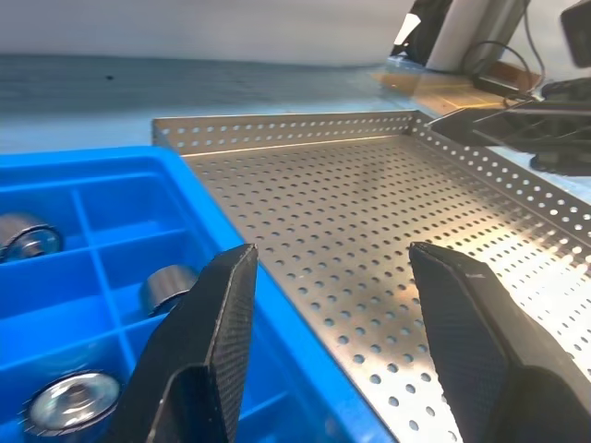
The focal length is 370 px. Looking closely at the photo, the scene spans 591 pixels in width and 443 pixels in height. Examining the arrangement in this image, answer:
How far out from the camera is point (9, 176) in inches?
7.57

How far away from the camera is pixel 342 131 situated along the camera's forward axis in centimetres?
46.6

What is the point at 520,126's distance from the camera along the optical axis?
195 millimetres

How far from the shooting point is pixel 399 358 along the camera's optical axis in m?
0.216

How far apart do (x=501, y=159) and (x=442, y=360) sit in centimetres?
45.1

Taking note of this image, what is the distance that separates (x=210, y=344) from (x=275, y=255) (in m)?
0.203

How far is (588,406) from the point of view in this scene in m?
0.055

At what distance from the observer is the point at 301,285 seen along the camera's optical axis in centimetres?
24.7

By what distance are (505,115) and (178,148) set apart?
27.3 centimetres

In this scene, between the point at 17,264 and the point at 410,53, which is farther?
the point at 410,53

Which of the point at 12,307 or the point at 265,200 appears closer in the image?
the point at 12,307

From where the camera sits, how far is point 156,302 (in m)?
0.171

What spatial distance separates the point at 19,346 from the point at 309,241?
0.191 metres

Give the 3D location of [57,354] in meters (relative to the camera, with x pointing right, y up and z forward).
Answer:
(-0.091, -0.051, 0.136)

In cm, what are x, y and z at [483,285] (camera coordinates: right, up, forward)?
(3.9, -1.3, 7.5)

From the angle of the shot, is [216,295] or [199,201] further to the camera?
[199,201]

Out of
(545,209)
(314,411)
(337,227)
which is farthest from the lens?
(545,209)

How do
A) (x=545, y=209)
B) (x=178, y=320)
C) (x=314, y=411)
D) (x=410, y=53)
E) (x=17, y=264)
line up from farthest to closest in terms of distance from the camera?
(x=410, y=53) → (x=545, y=209) → (x=17, y=264) → (x=314, y=411) → (x=178, y=320)

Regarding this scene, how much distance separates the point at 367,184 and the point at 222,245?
244mm

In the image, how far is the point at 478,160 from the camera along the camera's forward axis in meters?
0.476

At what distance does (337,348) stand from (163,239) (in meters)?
0.118

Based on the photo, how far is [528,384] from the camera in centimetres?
6.2

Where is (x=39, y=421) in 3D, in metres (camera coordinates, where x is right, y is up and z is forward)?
(-0.088, -0.068, 0.122)
